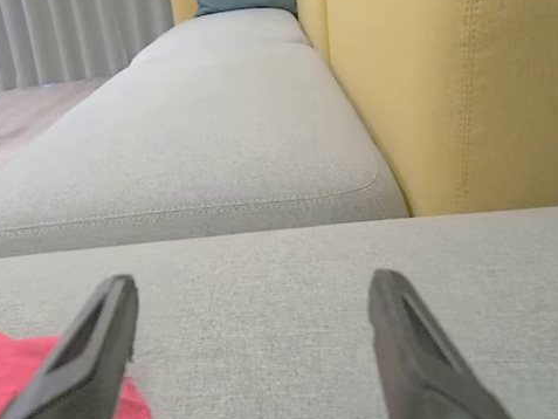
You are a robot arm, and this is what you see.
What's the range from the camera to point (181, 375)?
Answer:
Roughly 28.2 centimeters.
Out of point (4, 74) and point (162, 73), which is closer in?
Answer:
Should be point (162, 73).
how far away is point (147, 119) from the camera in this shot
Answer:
Point (147, 119) sits about 85.0 centimeters away.
